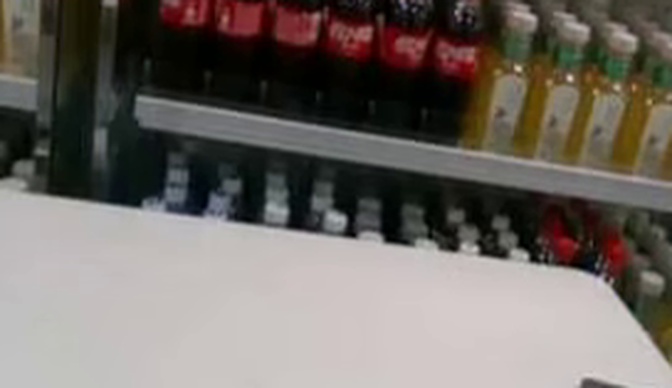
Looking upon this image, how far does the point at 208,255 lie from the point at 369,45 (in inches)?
23.01

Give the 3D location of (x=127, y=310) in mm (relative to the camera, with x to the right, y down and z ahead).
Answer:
(-116, 66, 469)

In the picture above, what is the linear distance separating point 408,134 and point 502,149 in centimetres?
13.5

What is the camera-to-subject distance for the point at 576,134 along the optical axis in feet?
3.66

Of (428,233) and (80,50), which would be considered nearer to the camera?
(80,50)

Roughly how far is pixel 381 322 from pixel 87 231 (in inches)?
7.98

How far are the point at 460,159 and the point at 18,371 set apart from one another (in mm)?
768

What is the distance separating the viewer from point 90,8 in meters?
0.96

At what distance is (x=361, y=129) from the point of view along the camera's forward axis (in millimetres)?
1090

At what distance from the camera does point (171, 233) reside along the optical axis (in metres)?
0.57

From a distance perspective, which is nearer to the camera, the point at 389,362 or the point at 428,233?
the point at 389,362

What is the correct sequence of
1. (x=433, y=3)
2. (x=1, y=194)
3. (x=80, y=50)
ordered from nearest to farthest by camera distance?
(x=1, y=194), (x=80, y=50), (x=433, y=3)

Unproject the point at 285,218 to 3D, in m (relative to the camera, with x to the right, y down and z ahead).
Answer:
(-0.066, 0.035, 1.130)

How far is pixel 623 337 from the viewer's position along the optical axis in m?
0.55

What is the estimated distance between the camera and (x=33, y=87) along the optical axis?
3.426ft

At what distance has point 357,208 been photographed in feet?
4.13

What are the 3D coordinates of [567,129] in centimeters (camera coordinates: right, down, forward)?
(32.0, -8.8, 111.3)

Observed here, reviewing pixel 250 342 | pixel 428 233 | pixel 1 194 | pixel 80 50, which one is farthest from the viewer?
pixel 428 233

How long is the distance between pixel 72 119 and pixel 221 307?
57.6 centimetres

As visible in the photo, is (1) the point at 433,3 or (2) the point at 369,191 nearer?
(1) the point at 433,3

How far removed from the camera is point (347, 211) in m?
1.28

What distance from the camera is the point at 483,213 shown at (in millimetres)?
1309

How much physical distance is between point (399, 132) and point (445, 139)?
6.8 centimetres
